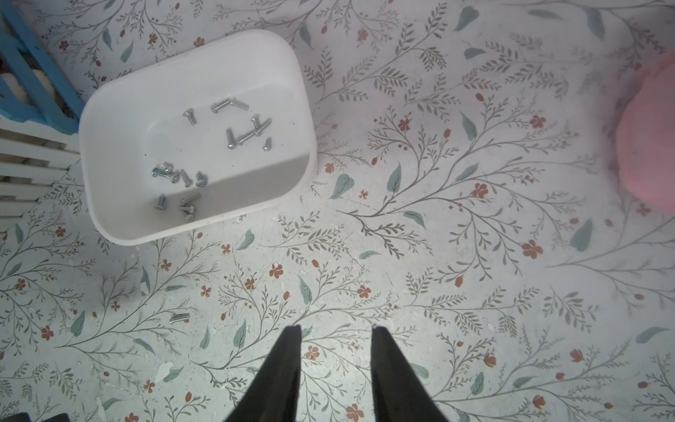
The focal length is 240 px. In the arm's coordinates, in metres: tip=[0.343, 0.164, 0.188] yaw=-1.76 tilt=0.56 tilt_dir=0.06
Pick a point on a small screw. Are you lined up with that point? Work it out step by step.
Small screw: pixel (160, 205)
Going straight down, the gripper lands at: (359, 267)
Error right in the image: about -0.248 m
Error up in the image: about 0.063 m
Image right, in the arm's axes = (cos(yaw), sin(yaw)) = (cos(-1.76), sin(-1.76)) = (-0.188, -0.982)
Image up, in the arm's axes = (-sin(yaw), cos(yaw)) = (0.982, -0.188)
Move = error right * image right + error up * image up = -0.248 * (-0.188, -0.982) + 0.063 * (0.982, -0.188) = (0.108, 0.232) m
New position = tip + move = (0.343, 0.164) + (0.108, 0.232) = (0.451, 0.396) m
Distance to move = sqrt(0.108^2 + 0.232^2) = 0.256 m
Lined up (within 0.02 m)? 0.256 >= 0.02, so no
